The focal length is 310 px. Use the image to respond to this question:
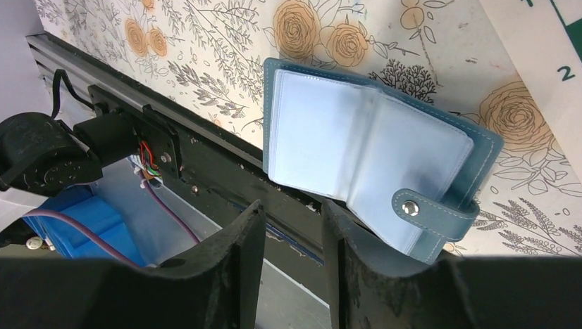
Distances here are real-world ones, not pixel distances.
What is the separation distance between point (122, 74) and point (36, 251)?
1056 millimetres

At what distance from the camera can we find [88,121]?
1.252ft

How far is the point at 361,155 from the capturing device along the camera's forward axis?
0.214 meters

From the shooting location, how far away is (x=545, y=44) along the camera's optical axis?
5.40 inches

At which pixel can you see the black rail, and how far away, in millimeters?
(204, 147), 347 millimeters

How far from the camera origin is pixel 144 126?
395 mm

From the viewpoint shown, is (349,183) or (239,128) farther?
(239,128)

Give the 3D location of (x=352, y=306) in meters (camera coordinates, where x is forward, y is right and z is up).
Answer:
(0.069, 0.014, -0.033)

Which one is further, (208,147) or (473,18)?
(208,147)

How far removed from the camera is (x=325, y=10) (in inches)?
7.61

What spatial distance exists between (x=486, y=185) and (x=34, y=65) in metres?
0.729

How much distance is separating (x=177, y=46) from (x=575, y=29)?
0.961 ft

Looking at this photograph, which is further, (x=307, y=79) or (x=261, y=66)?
(x=261, y=66)

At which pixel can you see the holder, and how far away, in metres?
(366,155), 0.211 metres

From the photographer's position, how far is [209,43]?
0.882 feet

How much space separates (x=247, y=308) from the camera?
97 millimetres

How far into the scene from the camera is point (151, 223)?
58.1cm

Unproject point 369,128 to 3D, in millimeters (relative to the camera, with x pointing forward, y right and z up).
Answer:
(202, 52, 24)

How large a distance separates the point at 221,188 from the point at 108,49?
22.7cm
